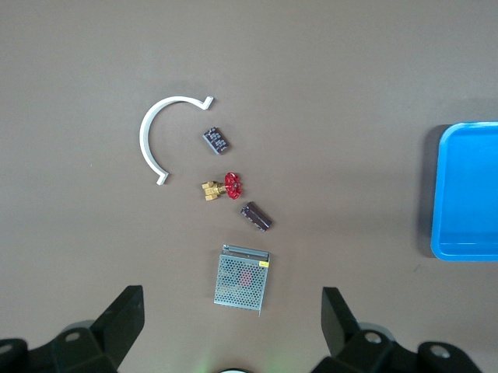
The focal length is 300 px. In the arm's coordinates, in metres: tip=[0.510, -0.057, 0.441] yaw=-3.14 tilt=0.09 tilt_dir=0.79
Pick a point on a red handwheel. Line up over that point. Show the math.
Red handwheel: pixel (232, 184)
Where the gripper would land: (260, 187)
Gap right in the picture: about -0.050 m
Gap up in the picture: about 0.013 m
Picture right, in the arm's axes = (cos(yaw), sin(yaw)) = (cos(-3.14), sin(-3.14)) = (-1.000, -0.002)
Picture up, in the arm's axes = (-sin(yaw), cos(yaw)) = (0.002, -1.000)
Move = gap right * picture right + gap up * picture up = -0.050 * (-1.000, -0.002) + 0.013 * (0.002, -1.000) = (0.050, -0.013) m
Target = tip + move = (0.510, -0.057) + (0.050, -0.013) = (0.560, -0.070) m
Distance to move = sqrt(0.050^2 + (-0.013)^2) = 0.052 m
Lined up already (within 0.02 m)? 0.052 >= 0.02, so no
